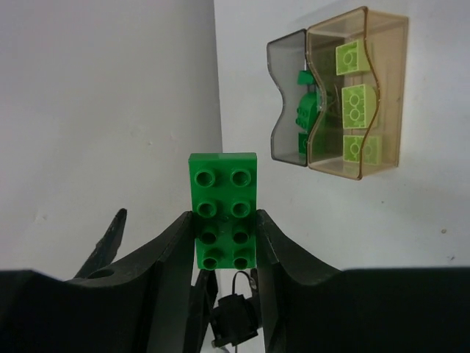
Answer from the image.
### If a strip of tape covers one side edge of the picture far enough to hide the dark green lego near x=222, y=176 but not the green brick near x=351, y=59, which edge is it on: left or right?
left

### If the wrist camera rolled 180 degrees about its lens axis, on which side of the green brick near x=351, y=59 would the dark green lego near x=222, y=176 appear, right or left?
right

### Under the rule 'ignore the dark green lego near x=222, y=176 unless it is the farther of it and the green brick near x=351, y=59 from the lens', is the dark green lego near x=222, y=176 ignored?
yes

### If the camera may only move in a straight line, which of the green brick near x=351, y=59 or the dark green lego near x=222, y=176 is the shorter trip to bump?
the dark green lego

